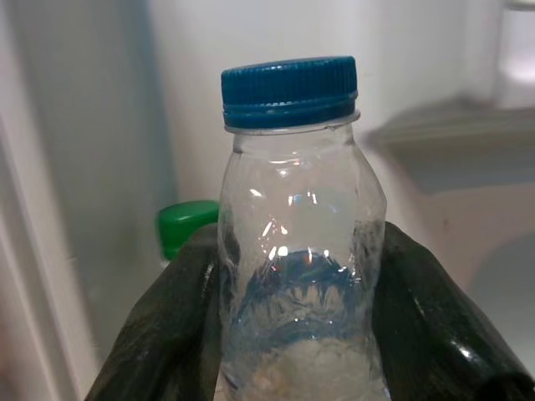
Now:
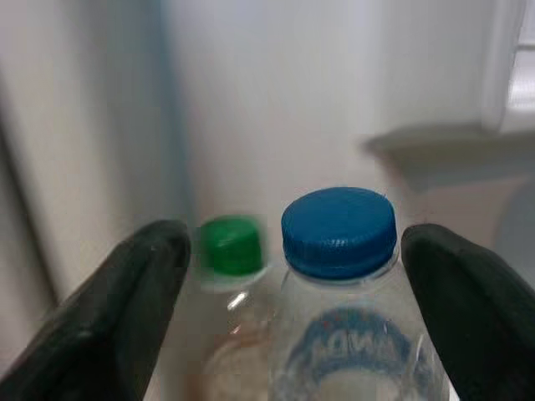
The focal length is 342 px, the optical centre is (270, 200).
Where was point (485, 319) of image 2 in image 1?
on the gripper
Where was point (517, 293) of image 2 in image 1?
on the gripper
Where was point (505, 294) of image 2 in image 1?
on the gripper
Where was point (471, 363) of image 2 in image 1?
on the gripper
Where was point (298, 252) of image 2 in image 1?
on the gripper
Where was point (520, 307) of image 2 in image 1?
on the gripper
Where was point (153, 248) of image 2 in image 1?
on the gripper
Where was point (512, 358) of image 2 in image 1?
on the gripper
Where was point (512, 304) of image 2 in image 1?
on the gripper
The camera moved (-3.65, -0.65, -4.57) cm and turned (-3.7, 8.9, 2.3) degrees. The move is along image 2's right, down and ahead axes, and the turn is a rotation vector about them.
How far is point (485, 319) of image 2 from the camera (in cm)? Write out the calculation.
Same point in image 1: it moves with the camera, so can't triangulate
Estimated depth ~ 6.1 cm
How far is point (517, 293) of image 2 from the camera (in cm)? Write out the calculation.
Same point in image 1: it moves with the camera, so can't triangulate
Estimated depth ~ 6.0 cm
